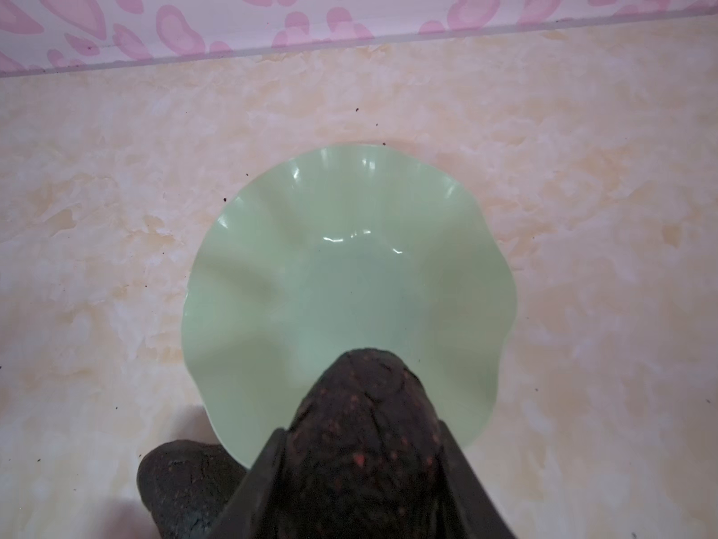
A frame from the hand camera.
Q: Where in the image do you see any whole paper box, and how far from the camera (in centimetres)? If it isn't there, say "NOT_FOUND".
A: NOT_FOUND
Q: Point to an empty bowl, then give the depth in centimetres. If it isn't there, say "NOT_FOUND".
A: (253, 261), 24.9 cm
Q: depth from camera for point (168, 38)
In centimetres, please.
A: 40.6 cm.
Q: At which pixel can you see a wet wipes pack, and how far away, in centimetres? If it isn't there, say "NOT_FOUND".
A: NOT_FOUND
